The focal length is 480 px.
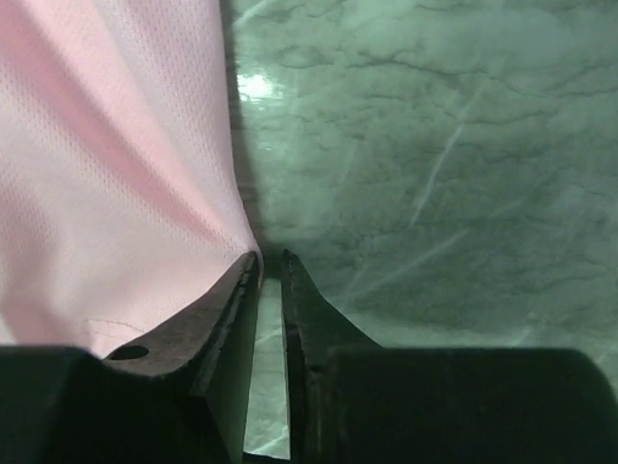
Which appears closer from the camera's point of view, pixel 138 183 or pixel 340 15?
pixel 340 15

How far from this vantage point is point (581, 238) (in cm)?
13.2

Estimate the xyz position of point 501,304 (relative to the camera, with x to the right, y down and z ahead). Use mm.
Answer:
(57, 22, 147)

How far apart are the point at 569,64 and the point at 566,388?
0.100 metres

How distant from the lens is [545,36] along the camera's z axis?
0.107 m

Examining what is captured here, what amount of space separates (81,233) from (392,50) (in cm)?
11.2

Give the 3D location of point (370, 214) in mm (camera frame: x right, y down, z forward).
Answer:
(17, -5, 138)

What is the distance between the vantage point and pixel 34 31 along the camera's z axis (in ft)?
0.401

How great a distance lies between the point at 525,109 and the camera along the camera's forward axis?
0.116 meters

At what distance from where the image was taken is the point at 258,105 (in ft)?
0.412

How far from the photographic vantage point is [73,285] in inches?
6.57

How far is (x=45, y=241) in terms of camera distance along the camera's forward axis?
0.518ft

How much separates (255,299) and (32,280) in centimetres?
8.7

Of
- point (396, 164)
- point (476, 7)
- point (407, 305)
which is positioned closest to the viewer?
point (476, 7)

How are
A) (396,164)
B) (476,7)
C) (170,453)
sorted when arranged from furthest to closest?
(396,164) > (476,7) > (170,453)

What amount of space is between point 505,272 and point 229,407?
0.090m

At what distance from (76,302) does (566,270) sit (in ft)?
0.526

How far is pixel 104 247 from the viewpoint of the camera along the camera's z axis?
0.156m

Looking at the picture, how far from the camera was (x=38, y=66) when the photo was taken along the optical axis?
12.7 centimetres

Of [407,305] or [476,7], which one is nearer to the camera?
[476,7]

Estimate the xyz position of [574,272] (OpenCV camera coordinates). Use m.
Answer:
(0.074, 0.011, 0.137)

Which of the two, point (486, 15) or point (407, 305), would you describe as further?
point (407, 305)

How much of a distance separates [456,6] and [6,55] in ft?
0.385
